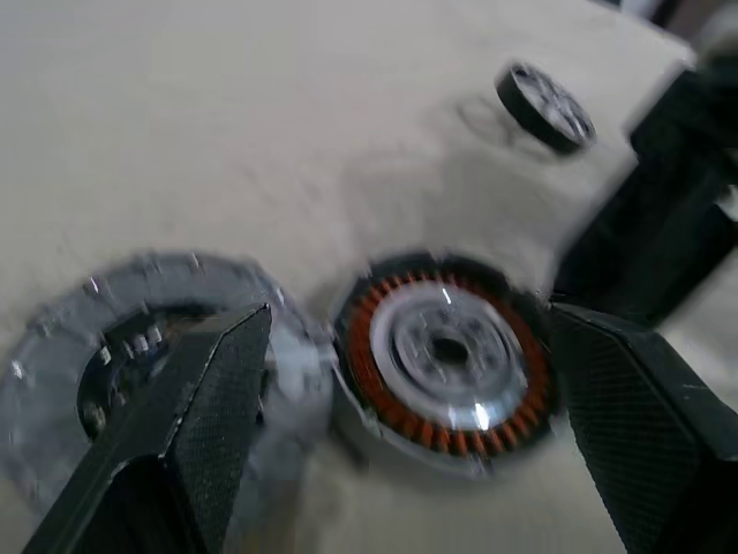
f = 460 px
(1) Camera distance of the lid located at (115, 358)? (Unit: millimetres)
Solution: 93 millimetres.
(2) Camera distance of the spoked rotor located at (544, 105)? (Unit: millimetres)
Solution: 233 millimetres.
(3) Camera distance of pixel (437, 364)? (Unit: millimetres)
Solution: 121 millimetres.
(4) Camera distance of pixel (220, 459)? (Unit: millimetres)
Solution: 73 millimetres.
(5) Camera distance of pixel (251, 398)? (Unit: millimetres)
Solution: 94 millimetres.
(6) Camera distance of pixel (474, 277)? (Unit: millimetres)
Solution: 146 millimetres.
